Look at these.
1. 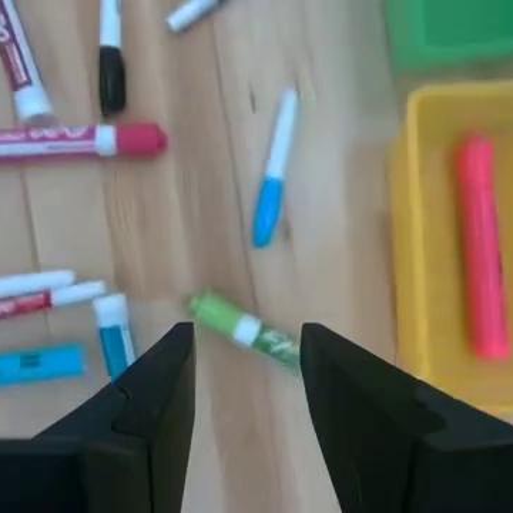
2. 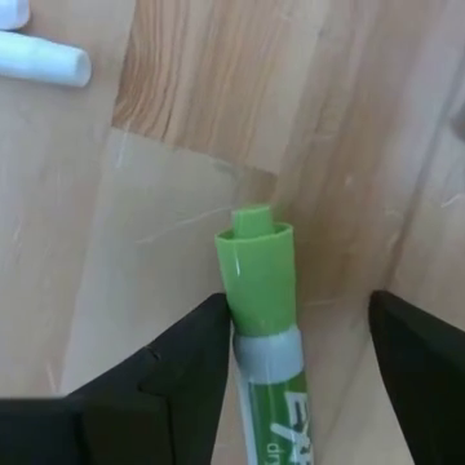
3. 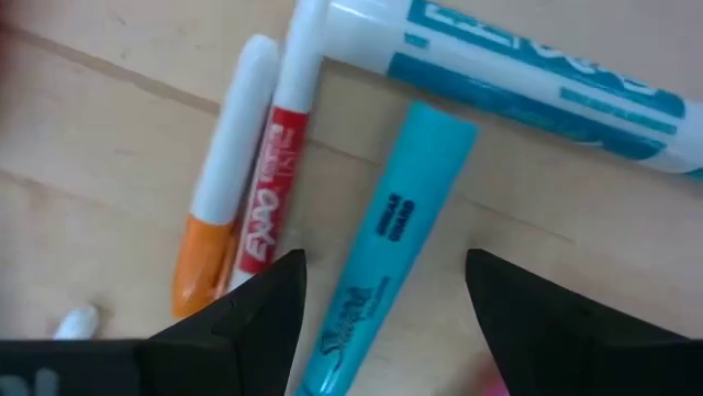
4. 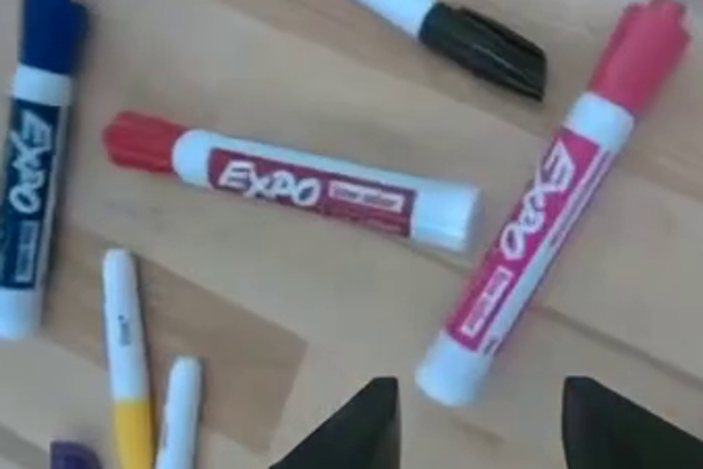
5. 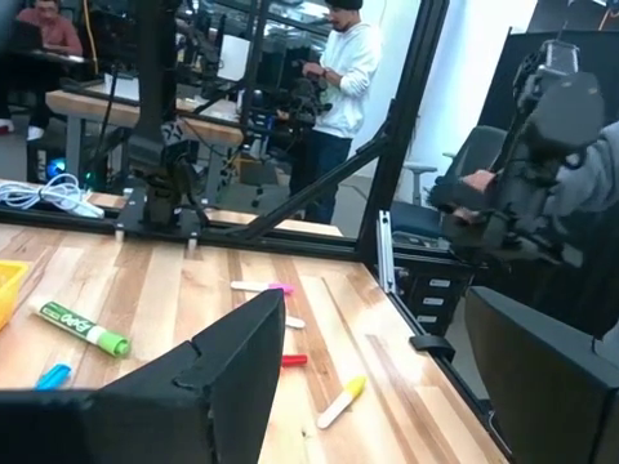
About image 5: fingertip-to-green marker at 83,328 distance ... 410 millimeters
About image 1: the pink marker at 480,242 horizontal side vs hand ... right
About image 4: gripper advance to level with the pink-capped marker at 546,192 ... 76 millimeters
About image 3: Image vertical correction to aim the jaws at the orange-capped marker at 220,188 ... up
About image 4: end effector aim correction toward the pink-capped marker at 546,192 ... right 23 millimeters and up 17 millimeters
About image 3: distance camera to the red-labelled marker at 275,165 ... 95 millimeters
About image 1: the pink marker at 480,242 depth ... 248 millimeters
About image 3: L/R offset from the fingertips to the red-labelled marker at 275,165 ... left 31 millimeters
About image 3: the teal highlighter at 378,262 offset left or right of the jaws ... left 4 millimeters
